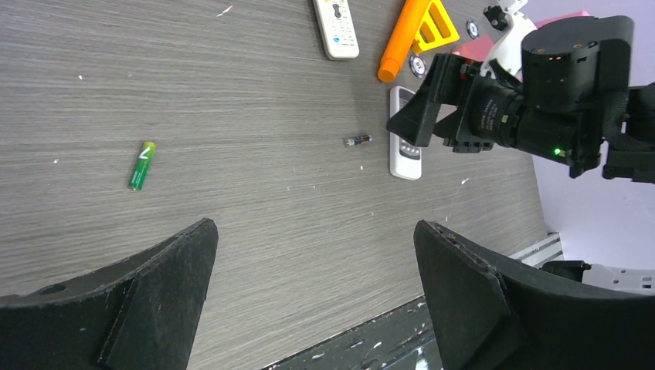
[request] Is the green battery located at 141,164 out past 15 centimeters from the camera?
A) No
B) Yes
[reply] B
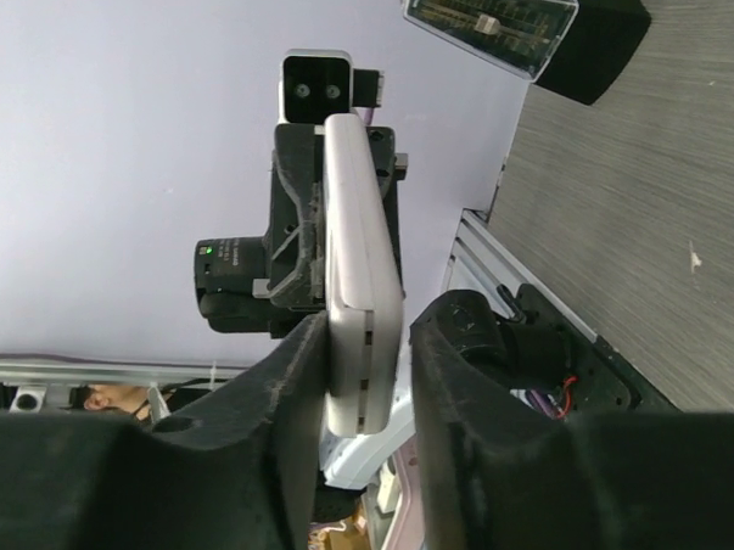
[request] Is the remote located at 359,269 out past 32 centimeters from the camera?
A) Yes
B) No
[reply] B
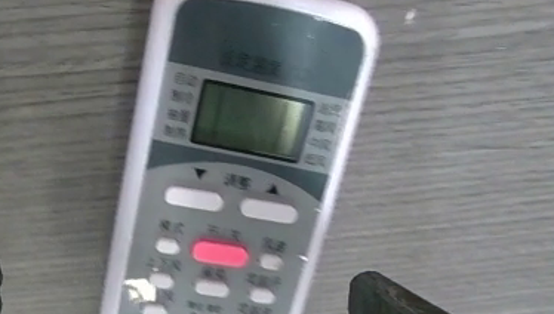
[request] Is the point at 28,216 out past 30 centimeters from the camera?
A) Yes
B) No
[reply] B
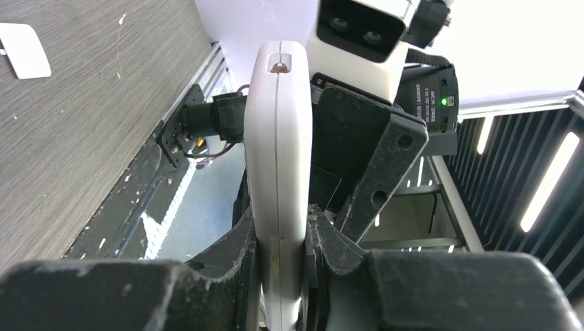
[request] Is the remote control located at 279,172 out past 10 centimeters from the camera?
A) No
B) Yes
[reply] A
